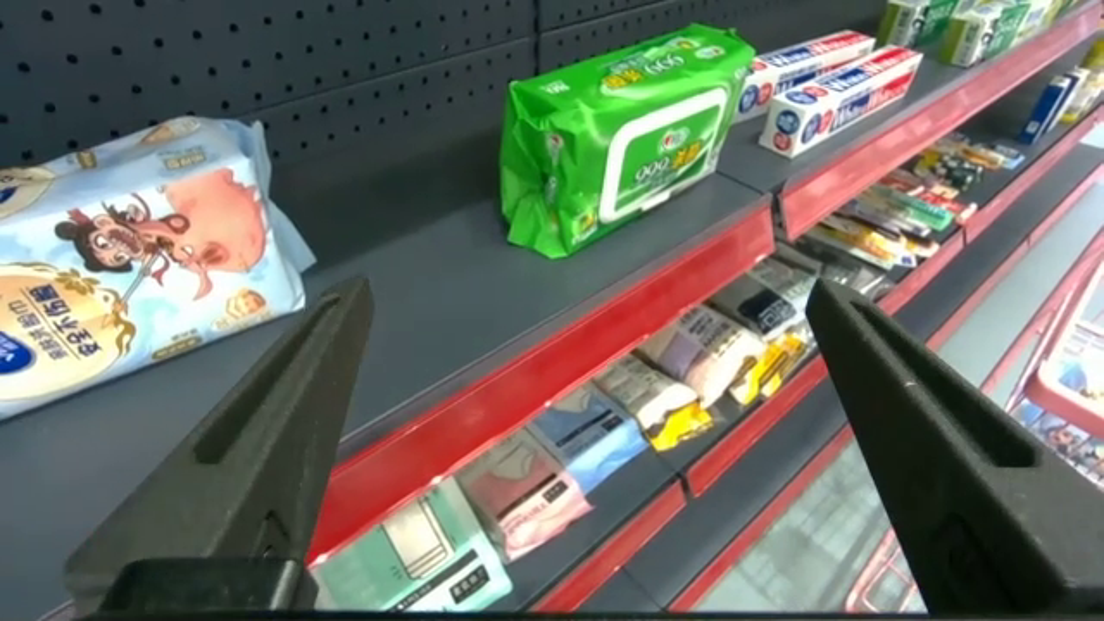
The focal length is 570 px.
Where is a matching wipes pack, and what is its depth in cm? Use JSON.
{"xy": [119, 259], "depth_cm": 28.6}
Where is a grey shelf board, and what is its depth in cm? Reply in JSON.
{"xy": [432, 302], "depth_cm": 36.5}
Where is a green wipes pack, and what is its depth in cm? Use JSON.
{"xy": [630, 128], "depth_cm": 35.0}
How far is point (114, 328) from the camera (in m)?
0.303
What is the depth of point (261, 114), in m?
0.478
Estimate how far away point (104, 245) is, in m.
0.279
